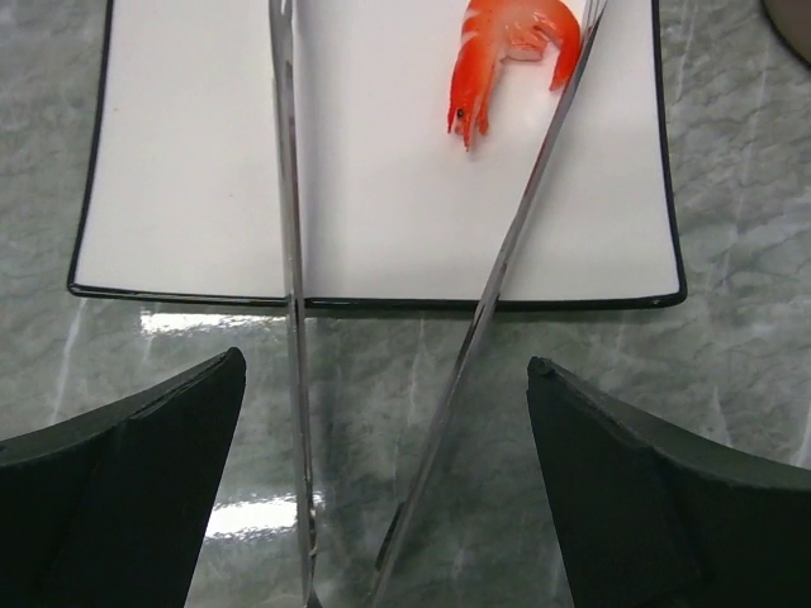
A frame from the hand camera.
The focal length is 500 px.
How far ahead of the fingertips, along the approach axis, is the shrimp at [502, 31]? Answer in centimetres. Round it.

The forward offset of the shrimp at [502, 31] from the gripper's fingertips along the tool axis is 12 cm.

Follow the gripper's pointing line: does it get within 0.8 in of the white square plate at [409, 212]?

Yep.

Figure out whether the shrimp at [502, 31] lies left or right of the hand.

From the hand's current position, the shrimp at [502, 31] is to the right.

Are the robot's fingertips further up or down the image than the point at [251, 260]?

In the image, the robot's fingertips appear further down.

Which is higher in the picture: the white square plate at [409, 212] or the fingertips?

In the picture, the white square plate at [409, 212] appears higher than the fingertips.

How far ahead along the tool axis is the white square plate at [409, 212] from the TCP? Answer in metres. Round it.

To be level with the white square plate at [409, 212], the gripper must still advance 0.06 m.

